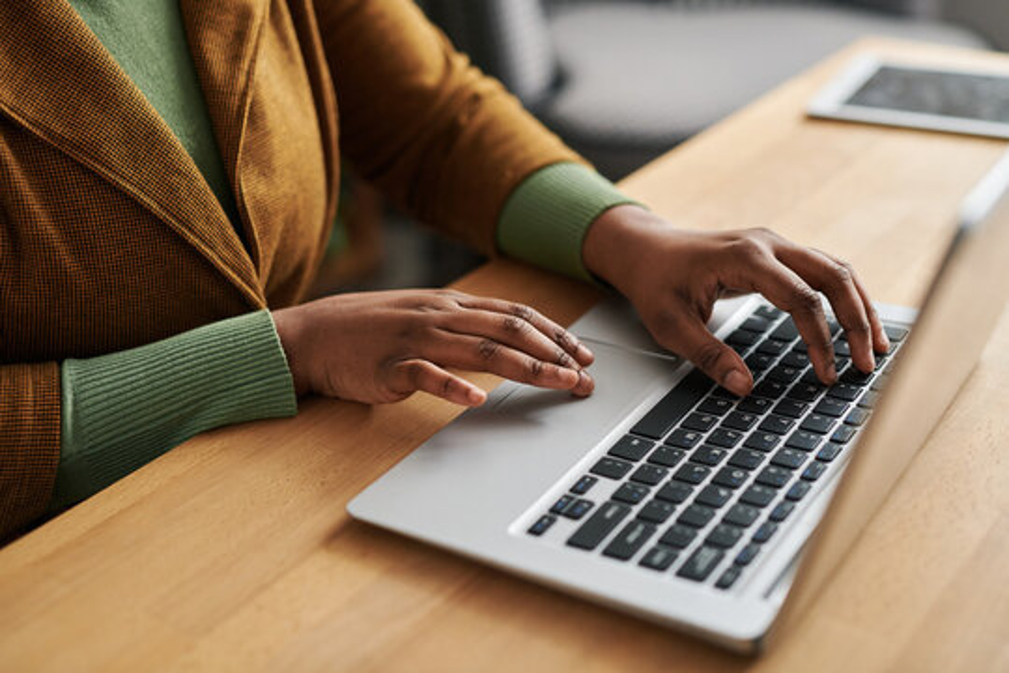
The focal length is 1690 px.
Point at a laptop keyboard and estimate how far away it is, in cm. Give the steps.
Pixel: (722, 458)
Endpoints: (587, 552), (901, 328)
Apparent size = √((901 − 587)² + (552 − 328)²) = 386 px
Real size ≈ 20.2 cm
Depth = focal length × real size / apparent size = 1690 × 20.2 / 386 = 88.4 cm
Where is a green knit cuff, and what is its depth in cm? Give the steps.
Pixel: (165, 399)
Endpoints: (60, 449), (279, 346)
Apparent size = √((279 − 60)² + (449 − 346)²) = 242 px
Real size ≈ 13.9 cm
Depth = focal length × real size / apparent size = 1690 × 13.9 / 242 = 97.1 cm
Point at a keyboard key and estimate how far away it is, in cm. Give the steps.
Pixel: (673, 406)
Endpoints: (636, 434), (705, 376)
Apparent size = √((705 − 636)² + (434 − 376)²) = 90 px
Real size ≈ 5.0 cm
Depth = focal length × real size / apparent size = 1690 × 5.0 / 90 = 93.9 cm
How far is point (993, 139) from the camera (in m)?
1.30
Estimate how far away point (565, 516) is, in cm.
85.8
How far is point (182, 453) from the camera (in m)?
0.95
